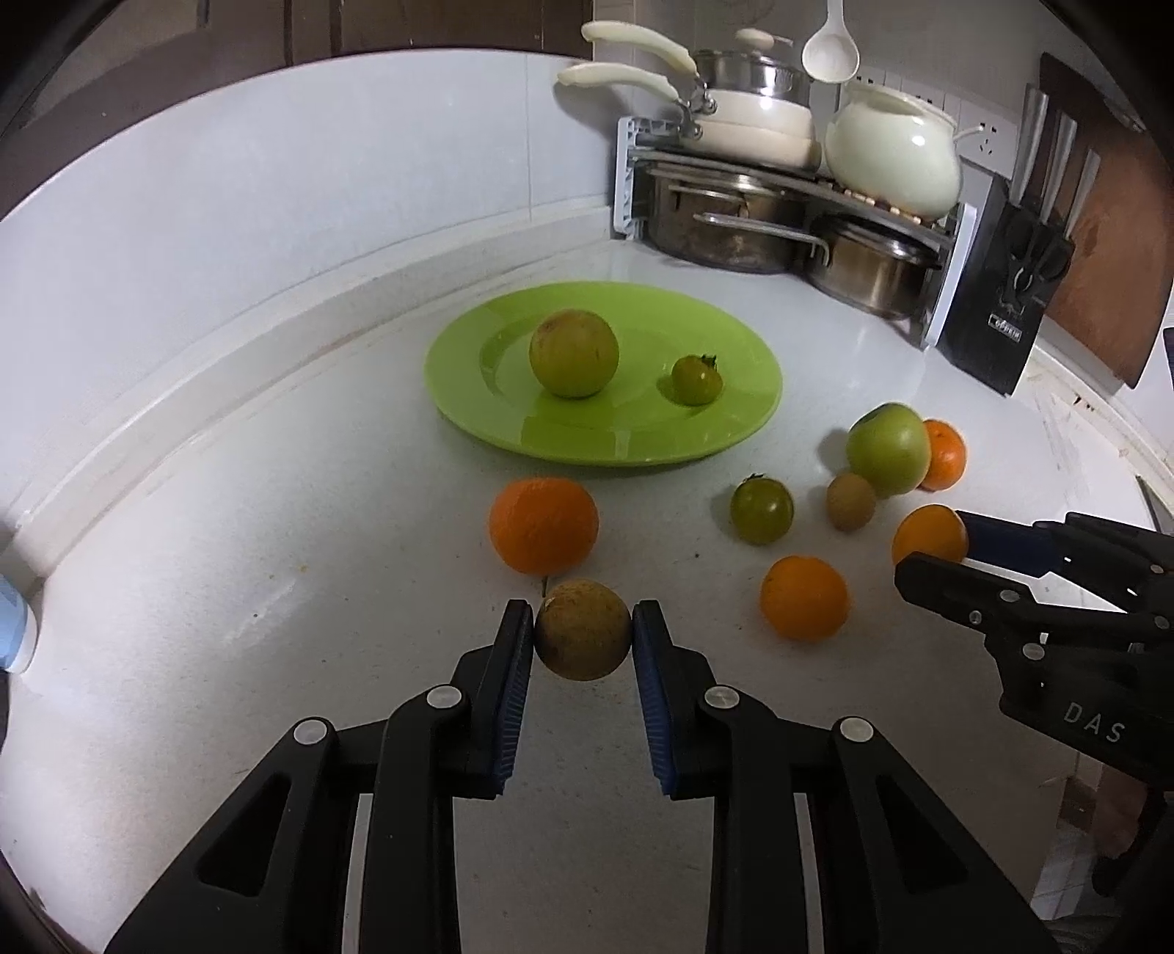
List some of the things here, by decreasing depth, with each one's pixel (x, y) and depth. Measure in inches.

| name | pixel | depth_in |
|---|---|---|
| metal pot | [872, 268] | 14.5 |
| metal pot | [739, 222] | 14.3 |
| green plate | [478, 375] | 10.1 |
| green tomato | [697, 380] | 9.2 |
| yellow-green round fruit | [573, 353] | 8.8 |
| green apple | [889, 447] | 7.3 |
| green tomato | [761, 509] | 6.9 |
| yellow-green round fruit | [583, 630] | 4.3 |

